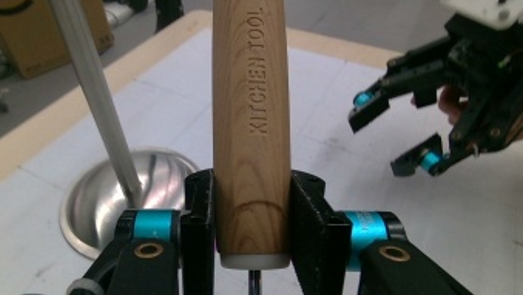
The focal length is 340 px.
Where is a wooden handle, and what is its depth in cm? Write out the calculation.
Pixel: (249, 40)
Opposite edges: (213, 133), (289, 133)
Size in pixels = 289 - 213 = 76 px
Physical size ≈ 2.1 cm
Depth = focal length * physical size / size in pixels = 340 * 2.1 / 76 = 9.4 cm
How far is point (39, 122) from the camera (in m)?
0.454
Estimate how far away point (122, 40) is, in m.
1.917
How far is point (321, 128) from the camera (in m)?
0.407
